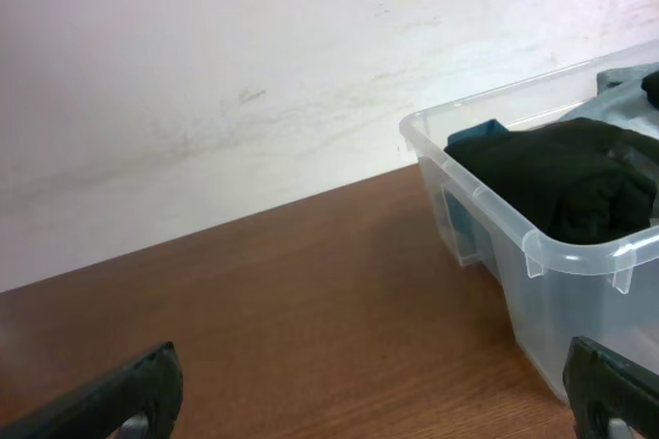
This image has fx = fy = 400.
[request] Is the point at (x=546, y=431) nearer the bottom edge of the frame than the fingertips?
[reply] Yes.
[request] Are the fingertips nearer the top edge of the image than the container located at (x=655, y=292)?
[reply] No.
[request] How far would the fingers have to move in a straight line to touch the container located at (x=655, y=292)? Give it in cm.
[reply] About 17.3 cm straight-line.
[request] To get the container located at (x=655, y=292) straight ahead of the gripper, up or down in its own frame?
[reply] Shift down.
